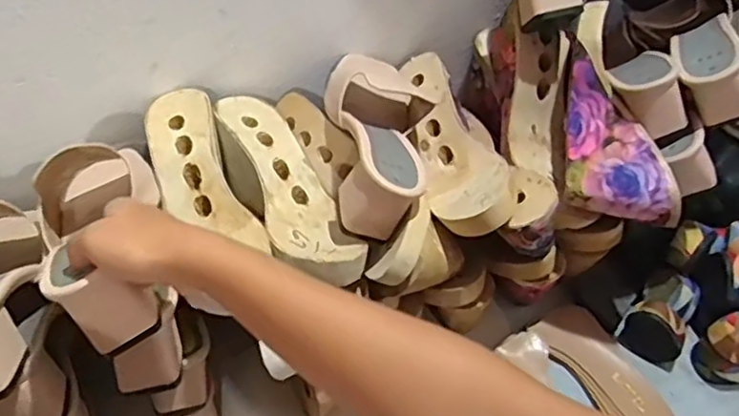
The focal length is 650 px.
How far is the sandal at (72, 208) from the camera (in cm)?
49.9
